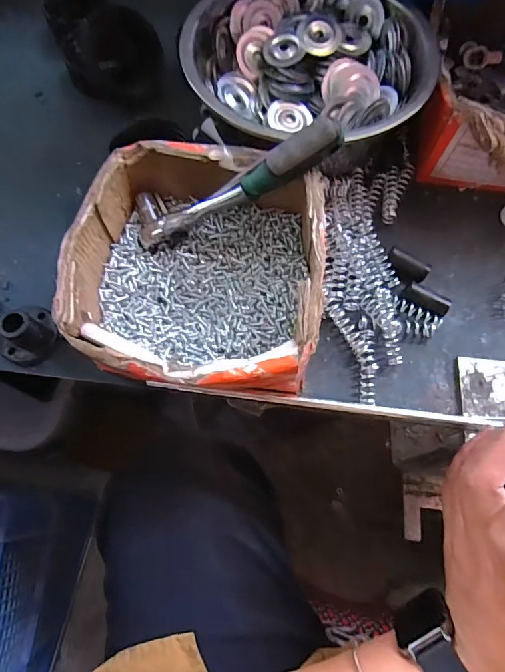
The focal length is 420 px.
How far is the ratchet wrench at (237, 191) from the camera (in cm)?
28.1
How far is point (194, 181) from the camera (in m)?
0.242
